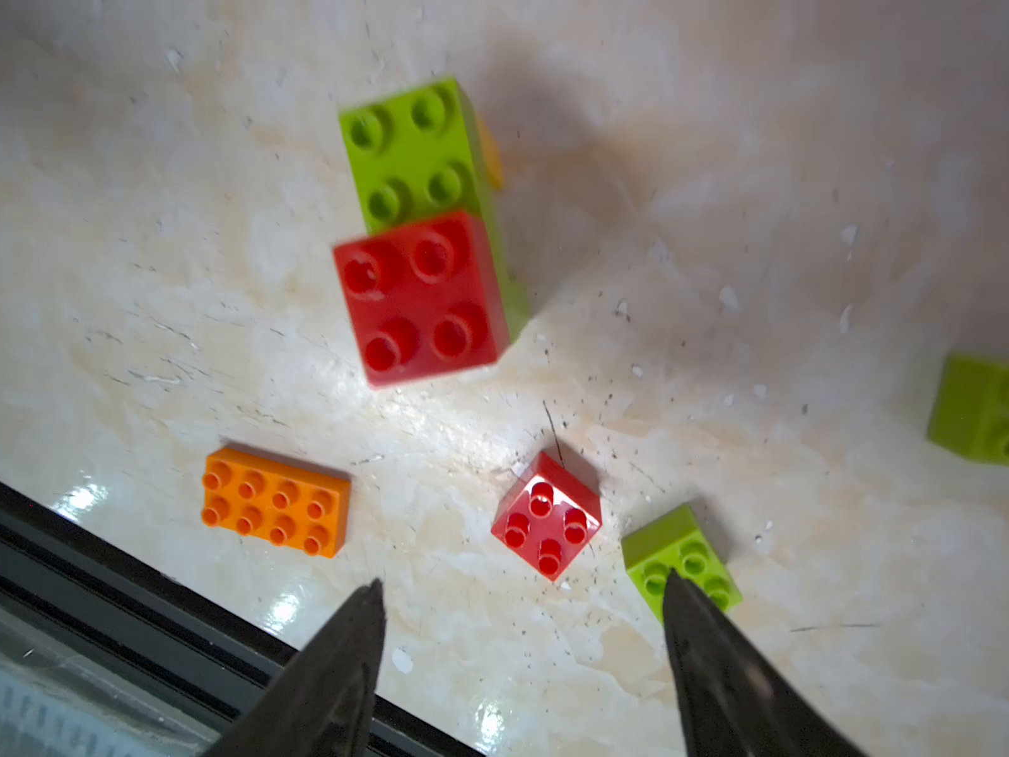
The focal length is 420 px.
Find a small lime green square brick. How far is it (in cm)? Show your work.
Position in the image: (665, 545)
Edges: (640, 593), (714, 551)
Apparent size = sqrt((714 - 640)^2 + (593 - 551)^2) = 85 px
True size ≈ 3.1 cm
Depth = focal length * true size / apparent size = 420 * 3.1 / 85 = 15.3 cm
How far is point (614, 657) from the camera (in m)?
0.192
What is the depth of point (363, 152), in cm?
10.4
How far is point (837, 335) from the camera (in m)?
0.156
